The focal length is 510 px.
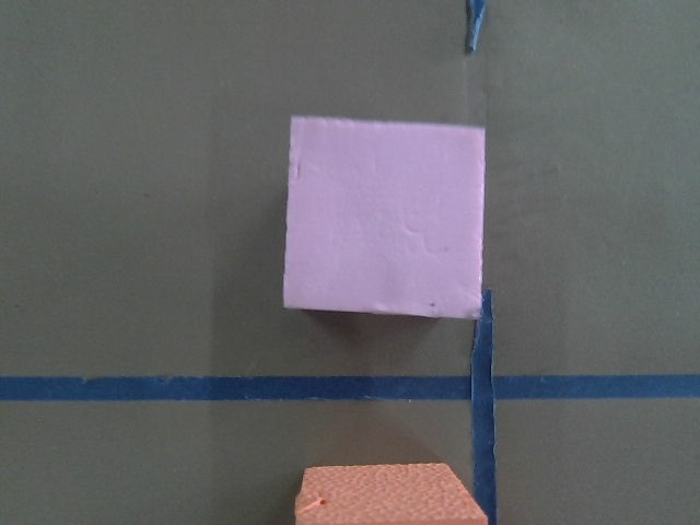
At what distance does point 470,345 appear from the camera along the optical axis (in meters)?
0.217

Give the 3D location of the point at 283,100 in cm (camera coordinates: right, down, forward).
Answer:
(-2.9, -7.2, 22.3)

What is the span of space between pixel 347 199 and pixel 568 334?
123mm

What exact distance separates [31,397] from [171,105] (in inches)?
5.36

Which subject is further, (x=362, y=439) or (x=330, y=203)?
(x=362, y=439)

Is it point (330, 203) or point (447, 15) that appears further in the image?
point (447, 15)

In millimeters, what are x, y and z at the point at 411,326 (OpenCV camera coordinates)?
(26, 26, 217)

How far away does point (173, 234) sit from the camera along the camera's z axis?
0.711 ft

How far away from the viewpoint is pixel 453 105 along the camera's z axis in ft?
0.741

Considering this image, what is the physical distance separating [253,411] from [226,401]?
0.012 meters

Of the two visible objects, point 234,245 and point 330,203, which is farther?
point 234,245

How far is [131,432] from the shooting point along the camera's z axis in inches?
8.24

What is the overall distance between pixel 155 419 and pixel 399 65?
18.5 centimetres

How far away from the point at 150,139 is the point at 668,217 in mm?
230

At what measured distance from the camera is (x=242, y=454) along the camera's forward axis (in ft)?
0.690

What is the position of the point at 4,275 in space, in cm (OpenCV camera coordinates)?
(-14.5, 0.4, 21.3)

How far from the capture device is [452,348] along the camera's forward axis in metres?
0.216

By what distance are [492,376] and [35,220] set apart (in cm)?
20.5

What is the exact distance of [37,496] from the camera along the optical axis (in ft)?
0.676

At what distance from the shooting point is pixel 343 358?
21.5cm

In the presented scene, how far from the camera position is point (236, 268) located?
21.6 centimetres
